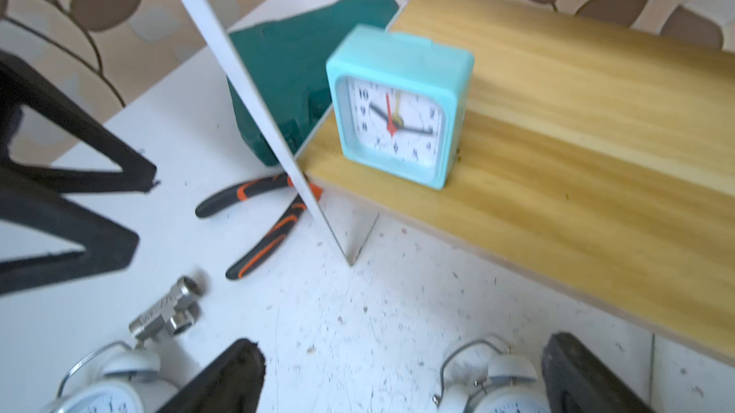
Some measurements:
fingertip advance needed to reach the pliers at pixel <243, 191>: 0.237 m
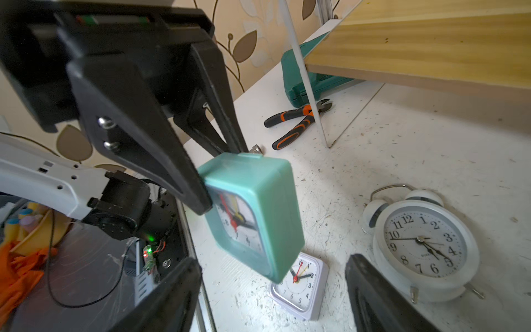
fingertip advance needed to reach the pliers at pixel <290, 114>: 0.353 m
